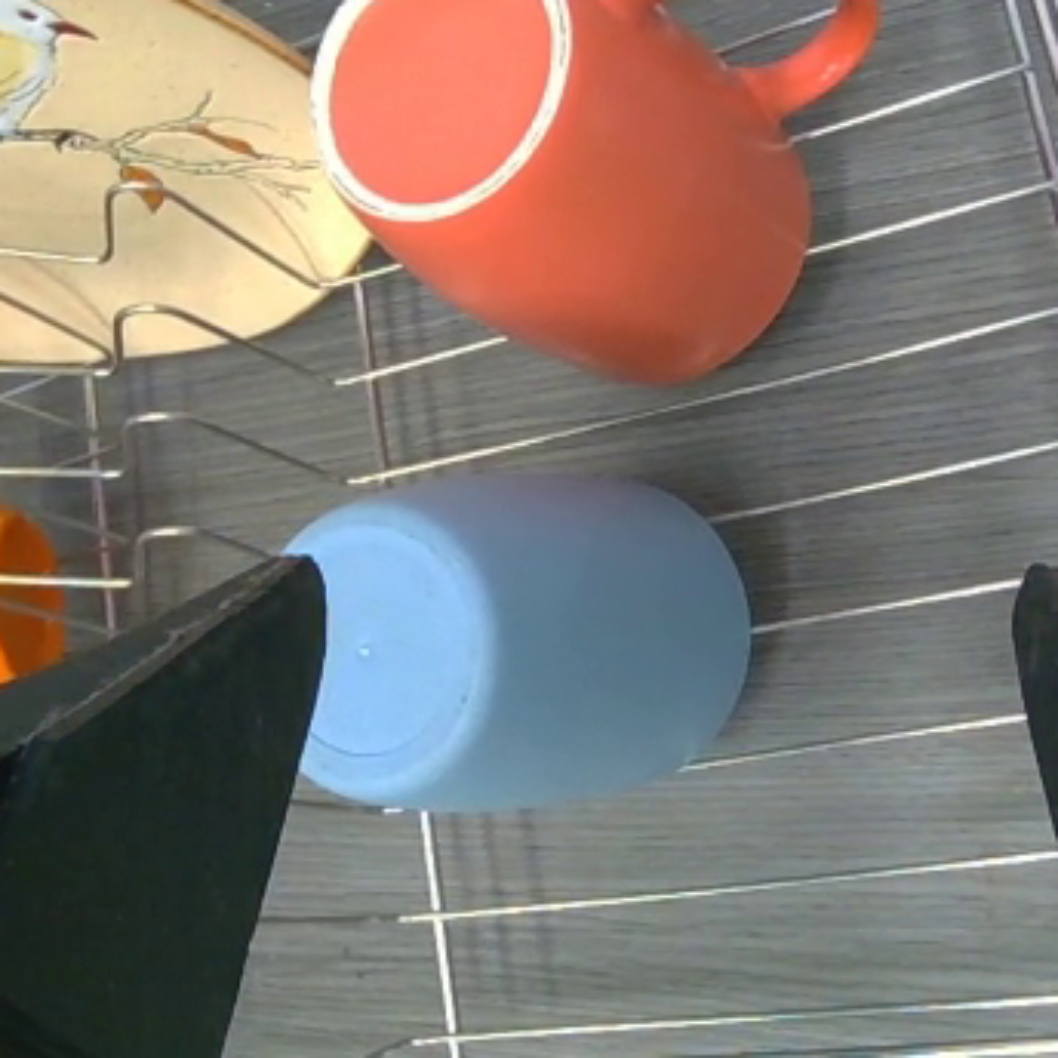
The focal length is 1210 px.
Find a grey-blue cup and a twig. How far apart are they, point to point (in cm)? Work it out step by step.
Grey-blue cup: at (512, 638), depth ≈ 20.4 cm
Twig: at (44, 136), depth ≈ 29.9 cm
Difference across the image ≈ 17.1 cm
Depth difference = 29.9 − 20.4 = 9.5 cm
Straight-line distance = √(difference across the image² + depth difference²) = √(17.1² + 9.5²) = 19.6 cm
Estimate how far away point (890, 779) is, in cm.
30.3
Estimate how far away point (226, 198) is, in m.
0.327
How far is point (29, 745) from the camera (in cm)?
8.5
